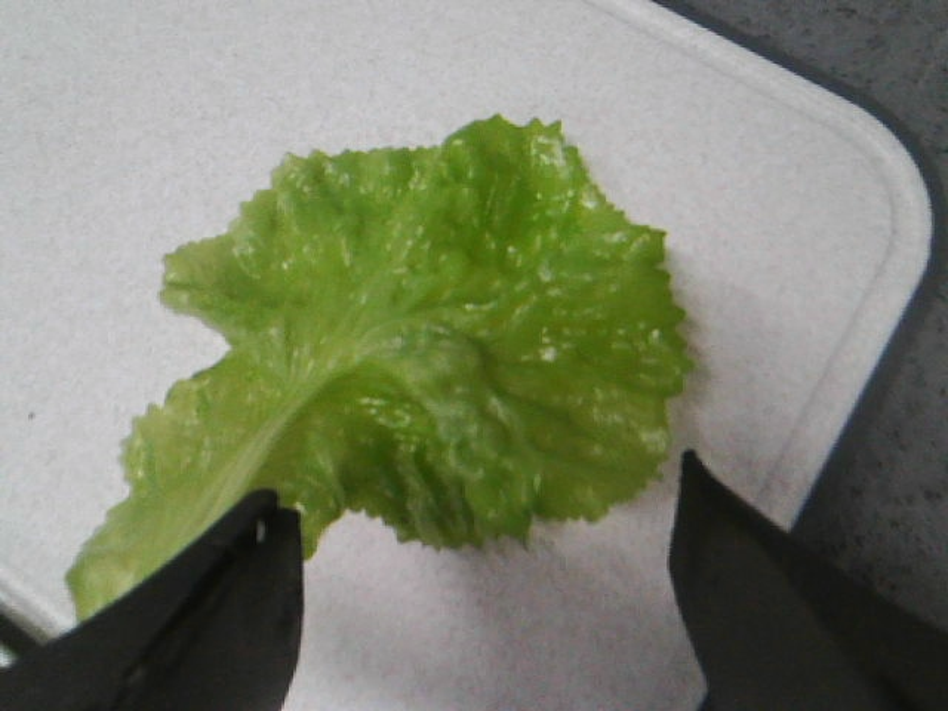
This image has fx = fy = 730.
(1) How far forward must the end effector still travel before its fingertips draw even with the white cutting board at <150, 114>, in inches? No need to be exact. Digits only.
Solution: 5
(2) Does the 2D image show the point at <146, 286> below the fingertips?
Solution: no
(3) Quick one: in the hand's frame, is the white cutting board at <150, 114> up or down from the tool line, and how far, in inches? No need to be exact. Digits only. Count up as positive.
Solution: 2
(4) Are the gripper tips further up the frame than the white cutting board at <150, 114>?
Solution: no
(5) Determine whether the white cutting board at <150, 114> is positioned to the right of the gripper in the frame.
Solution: no
